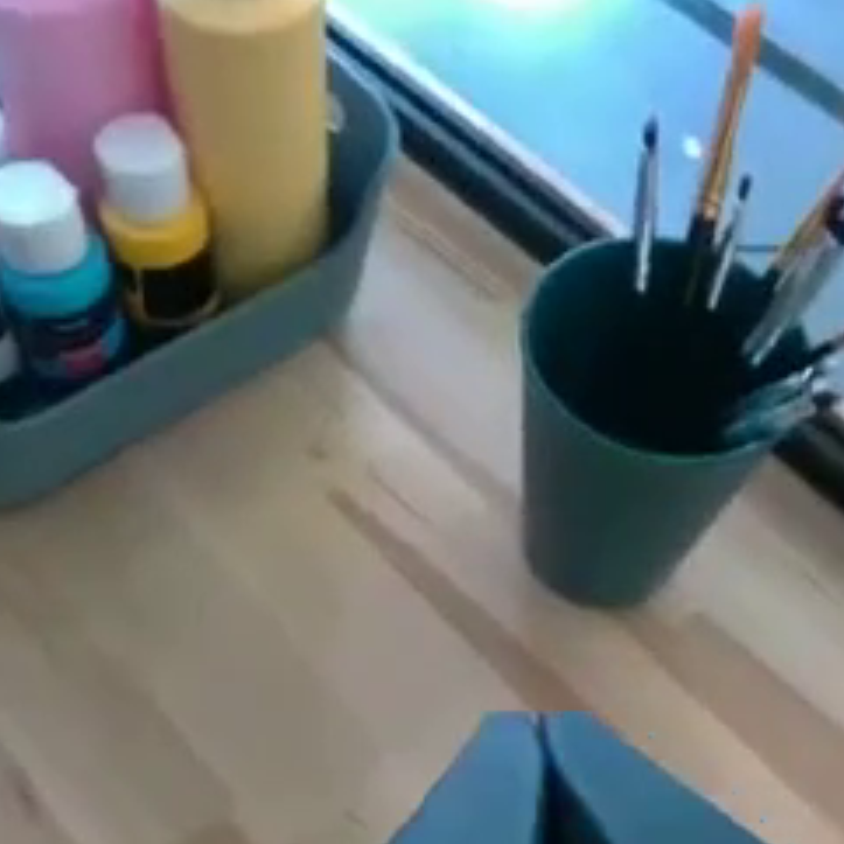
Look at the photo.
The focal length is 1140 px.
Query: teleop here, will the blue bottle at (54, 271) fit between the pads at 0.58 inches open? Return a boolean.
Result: False
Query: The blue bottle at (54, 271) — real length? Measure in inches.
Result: 3
